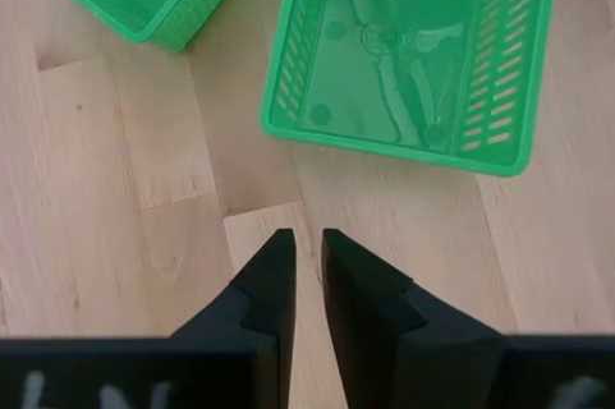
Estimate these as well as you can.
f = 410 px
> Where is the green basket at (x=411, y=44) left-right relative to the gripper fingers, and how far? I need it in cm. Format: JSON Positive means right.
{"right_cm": 6.6}
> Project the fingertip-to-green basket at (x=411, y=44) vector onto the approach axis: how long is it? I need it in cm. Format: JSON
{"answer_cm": 14.9}
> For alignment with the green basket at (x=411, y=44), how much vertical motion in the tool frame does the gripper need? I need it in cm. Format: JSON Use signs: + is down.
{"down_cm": -4.6}
